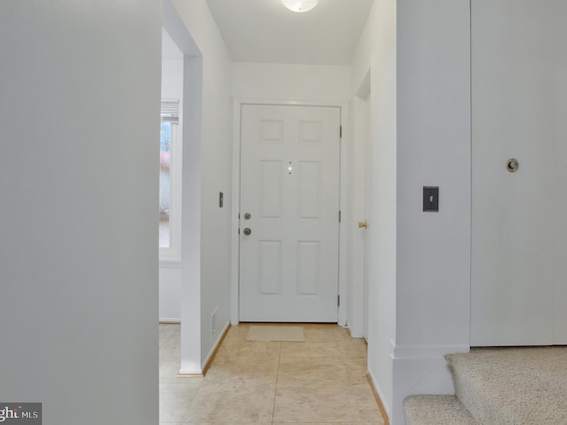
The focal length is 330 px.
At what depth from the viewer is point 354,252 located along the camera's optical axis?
2762 millimetres

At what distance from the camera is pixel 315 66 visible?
119 inches

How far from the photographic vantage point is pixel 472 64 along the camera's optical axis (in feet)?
5.09

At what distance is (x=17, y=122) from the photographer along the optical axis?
0.69 m

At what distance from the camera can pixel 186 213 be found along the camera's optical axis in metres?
2.11

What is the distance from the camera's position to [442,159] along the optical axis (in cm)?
153

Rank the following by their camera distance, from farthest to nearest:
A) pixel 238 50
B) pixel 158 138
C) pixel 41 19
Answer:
1. pixel 238 50
2. pixel 158 138
3. pixel 41 19

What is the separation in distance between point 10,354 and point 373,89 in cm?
209

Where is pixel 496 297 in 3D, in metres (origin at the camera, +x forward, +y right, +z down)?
(1.55, 1.01, 0.41)

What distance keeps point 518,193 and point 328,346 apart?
67.5 inches

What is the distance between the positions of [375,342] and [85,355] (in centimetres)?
153

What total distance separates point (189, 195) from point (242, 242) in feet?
3.43

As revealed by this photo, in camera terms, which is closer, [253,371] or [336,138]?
[253,371]

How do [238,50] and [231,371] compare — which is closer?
[231,371]

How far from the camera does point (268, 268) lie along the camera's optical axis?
307 centimetres

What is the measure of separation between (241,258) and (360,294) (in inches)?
43.7

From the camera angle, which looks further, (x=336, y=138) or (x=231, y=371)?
(x=336, y=138)

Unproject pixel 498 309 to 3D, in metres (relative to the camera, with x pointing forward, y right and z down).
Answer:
(1.55, 1.02, 0.46)

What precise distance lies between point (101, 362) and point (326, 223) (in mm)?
2304

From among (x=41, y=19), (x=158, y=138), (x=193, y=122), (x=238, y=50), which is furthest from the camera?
(x=238, y=50)

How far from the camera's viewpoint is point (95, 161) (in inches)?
37.7

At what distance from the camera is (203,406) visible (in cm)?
179

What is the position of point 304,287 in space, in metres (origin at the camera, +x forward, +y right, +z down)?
(3.07, 0.20, 0.70)
